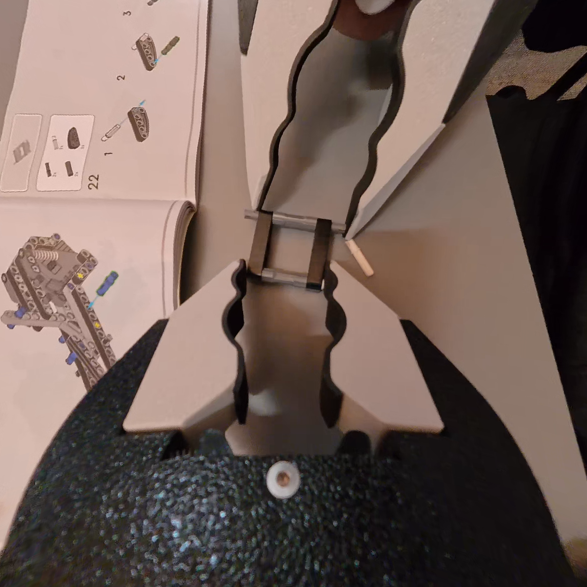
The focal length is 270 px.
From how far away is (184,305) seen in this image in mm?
101

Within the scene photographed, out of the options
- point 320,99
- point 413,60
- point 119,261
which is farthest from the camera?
point 320,99

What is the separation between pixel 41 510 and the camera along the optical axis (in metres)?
0.048

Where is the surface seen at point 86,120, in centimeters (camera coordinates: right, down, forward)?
(-13.4, -11.1, 17.1)

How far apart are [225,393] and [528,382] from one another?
0.537 ft

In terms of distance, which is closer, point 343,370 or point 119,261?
point 343,370

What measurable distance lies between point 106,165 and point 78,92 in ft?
0.194

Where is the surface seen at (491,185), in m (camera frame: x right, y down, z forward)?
(0.117, -0.064, 0.165)

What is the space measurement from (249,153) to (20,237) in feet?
0.412

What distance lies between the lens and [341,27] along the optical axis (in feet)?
0.456

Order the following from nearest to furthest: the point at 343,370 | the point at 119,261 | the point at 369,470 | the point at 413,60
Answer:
the point at 369,470, the point at 343,370, the point at 413,60, the point at 119,261

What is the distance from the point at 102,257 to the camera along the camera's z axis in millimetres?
136

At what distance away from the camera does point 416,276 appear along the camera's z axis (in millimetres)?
158

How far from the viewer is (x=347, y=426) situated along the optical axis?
0.072 meters

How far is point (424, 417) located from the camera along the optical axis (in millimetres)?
66

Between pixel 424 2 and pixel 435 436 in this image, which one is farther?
pixel 424 2

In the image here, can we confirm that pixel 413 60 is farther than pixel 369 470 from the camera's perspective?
Yes

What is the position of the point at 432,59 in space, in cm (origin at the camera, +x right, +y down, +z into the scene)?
(5.0, -8.5, 10.1)

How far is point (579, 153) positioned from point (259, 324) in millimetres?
255

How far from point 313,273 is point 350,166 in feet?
0.239

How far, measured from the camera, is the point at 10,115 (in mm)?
172

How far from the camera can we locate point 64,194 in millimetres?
161

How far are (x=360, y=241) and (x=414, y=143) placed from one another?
56 millimetres
